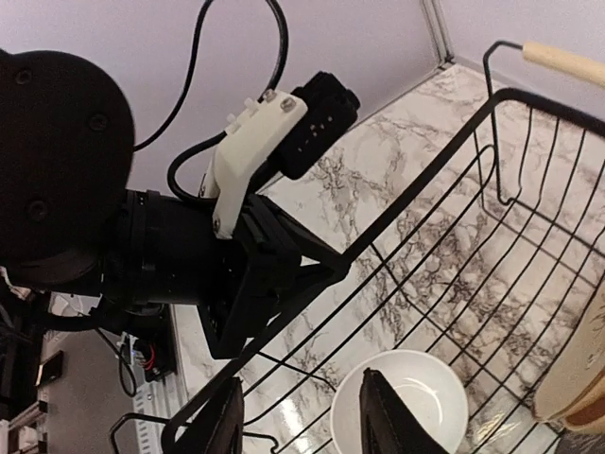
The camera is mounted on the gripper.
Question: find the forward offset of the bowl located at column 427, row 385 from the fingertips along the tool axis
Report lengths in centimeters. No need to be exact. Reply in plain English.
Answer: The remaining forward travel before the fingers are even with the bowl located at column 427, row 385 is 10 centimeters.

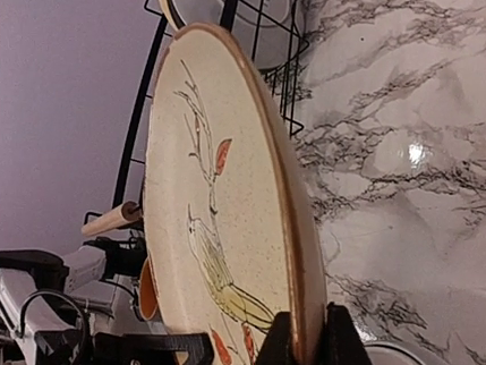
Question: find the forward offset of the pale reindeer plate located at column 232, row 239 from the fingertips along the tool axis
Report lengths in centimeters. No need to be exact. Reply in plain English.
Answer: The remaining forward travel before the fingers are even with the pale reindeer plate located at column 232, row 239 is 4 centimeters.

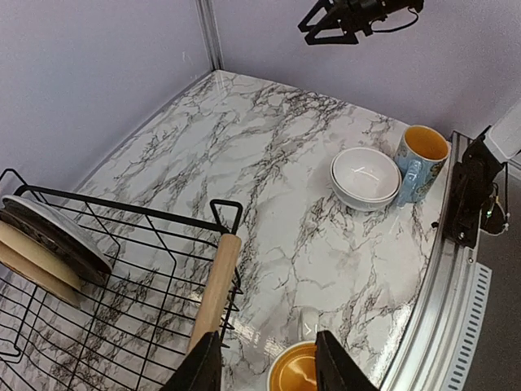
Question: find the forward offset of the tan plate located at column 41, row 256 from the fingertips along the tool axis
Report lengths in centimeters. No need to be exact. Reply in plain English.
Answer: The remaining forward travel before the fingers are even with the tan plate located at column 41, row 256 is 14 centimeters.

